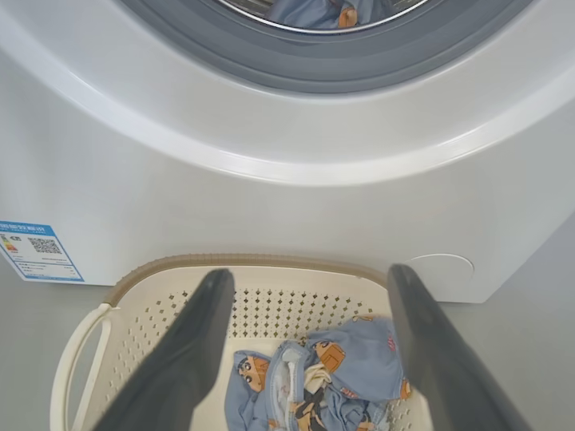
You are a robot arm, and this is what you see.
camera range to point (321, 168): 345mm
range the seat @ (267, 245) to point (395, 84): no seat in this image
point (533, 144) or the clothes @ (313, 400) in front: point (533, 144)
